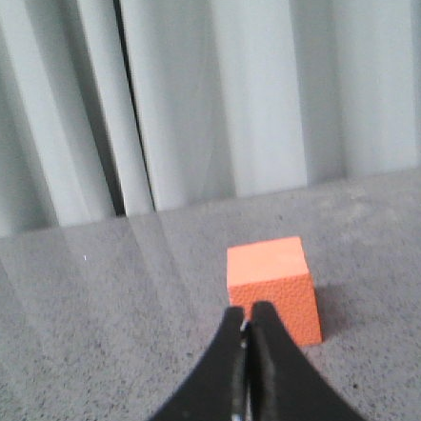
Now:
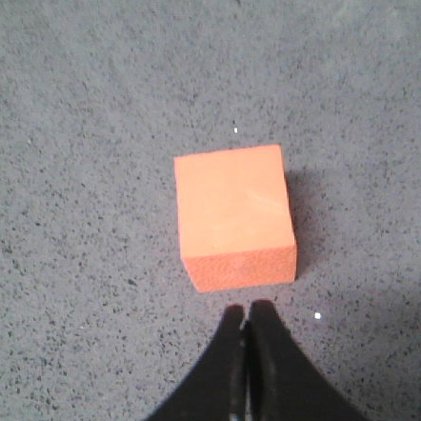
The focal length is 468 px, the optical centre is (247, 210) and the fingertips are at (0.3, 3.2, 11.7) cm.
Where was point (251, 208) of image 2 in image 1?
[278, 261]
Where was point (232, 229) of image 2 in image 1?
[265, 270]
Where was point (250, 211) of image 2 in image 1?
[277, 262]
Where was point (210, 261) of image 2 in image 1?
[249, 293]
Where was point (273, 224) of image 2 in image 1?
[294, 265]
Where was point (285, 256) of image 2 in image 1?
[305, 290]
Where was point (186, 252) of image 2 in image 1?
[230, 283]
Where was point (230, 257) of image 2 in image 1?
[262, 289]
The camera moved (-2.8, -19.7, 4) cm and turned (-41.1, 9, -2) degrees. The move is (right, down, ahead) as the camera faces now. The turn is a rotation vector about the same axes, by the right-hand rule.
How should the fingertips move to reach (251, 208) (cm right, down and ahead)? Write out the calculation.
Match in image 1: (278, 261)
Lens distortion: small
Corrected for the turn = (278, 261) rotated by (41.1, -9, 2) degrees = (204, -118)
Disparity in y = -118 - 208 = -326 px
Pixels from centre = -118 - 210 = -328 px
Depth = (focal length * move down - pixels from centre * move ahead) / disparity = (468 * (-19.7) - (-328) * 4) / (-326) = (-9219.6 - (-1312)) / (-326) = -7907.6 / (-326) = 24.3 cm
Right of the camera = (x - centre x) * depth / focal length = (251 - 247) * 24.3 / 468 = 0.2 cm
Down from the camera = (y - centre y) * depth / focal length = (208 - 210) * 24.3 / 468 = -0.1 cm
Offset = (right, down, depth) - fingertips = (0.2, -0.1, 24.3) - (0.3, 3.2, 11.7) = (-0.1, -3.3, 12.6) cm
Between the fingers? no
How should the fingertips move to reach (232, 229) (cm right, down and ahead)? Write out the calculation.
Match in image 1: (265, 270)
Lens distortion: small
Corrected for the turn = (265, 270) rotated by (41.1, -9, 2) degrees = (188, -106)
Disparity in y = -106 - 229 = -335 px
Pixels from centre = -106 - 210 = -316 px
Depth = (focal length * move down - pixels from centre * move ahead) / disparity = (468 * (-19.7) - (-316) * 4) / (-335) = (-9219.6 - (-1264)) / (-335) = -7955.6 / (-335) = 23.7 cm
Right of the camera = (x - centre x) * depth / focal length = (232 - 247) * 23.7 / 468 = -0.8 cm
Down from the camera = (y - centre y) * depth / focal length = (229 - 210) * 23.7 / 468 = 1.0 cm
Offset = (right, down, depth) - fingertips = (-0.8, 1.0, 23.7) - (0.3, 3.2, 11.7) = (-1.1, -2.2, 12.0) cm
Between the fingers? no
